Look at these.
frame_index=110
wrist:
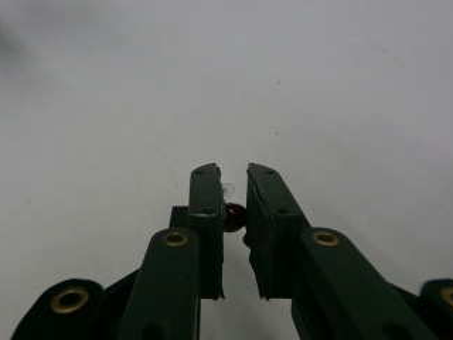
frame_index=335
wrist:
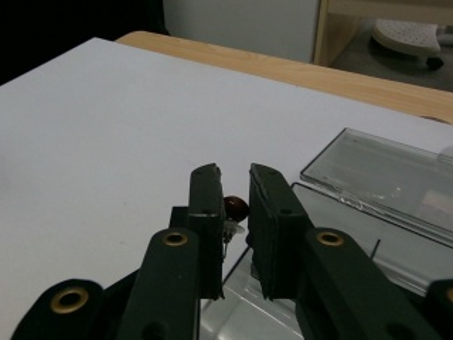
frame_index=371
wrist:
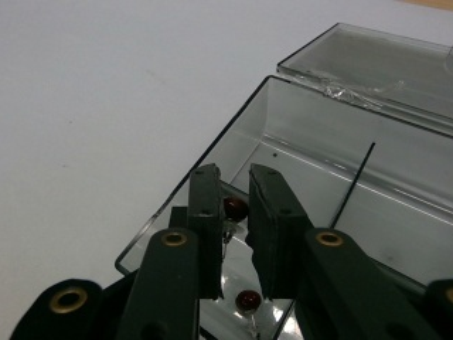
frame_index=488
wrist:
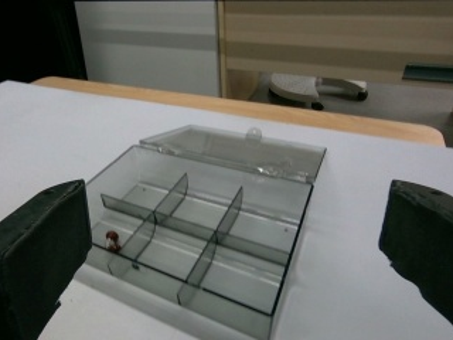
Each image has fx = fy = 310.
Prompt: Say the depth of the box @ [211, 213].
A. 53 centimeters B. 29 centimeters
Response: B

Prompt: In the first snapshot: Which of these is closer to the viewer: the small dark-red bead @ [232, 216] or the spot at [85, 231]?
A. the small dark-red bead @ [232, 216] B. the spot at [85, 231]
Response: A

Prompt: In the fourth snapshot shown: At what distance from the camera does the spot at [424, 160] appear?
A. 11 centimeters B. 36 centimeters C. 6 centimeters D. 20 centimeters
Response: B

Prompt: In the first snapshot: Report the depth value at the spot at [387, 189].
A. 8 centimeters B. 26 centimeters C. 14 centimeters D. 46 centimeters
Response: C

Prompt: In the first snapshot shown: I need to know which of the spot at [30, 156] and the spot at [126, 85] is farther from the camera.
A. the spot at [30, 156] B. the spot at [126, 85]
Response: B

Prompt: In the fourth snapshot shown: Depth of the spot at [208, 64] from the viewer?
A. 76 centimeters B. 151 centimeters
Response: B

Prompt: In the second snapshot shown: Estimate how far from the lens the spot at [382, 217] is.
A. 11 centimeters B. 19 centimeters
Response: B

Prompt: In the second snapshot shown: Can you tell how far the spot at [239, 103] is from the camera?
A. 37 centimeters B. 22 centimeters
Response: A

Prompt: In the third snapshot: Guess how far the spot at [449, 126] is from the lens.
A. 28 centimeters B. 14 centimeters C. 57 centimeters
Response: B

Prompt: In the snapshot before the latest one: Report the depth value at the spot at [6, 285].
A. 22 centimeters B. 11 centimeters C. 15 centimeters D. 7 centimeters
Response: C

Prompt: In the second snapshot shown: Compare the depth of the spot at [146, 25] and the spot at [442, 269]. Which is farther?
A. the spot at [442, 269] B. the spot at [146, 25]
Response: B

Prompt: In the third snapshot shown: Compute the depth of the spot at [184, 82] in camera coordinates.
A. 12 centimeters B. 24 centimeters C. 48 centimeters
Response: B

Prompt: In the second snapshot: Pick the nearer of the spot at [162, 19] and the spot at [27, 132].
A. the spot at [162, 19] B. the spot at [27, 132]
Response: B

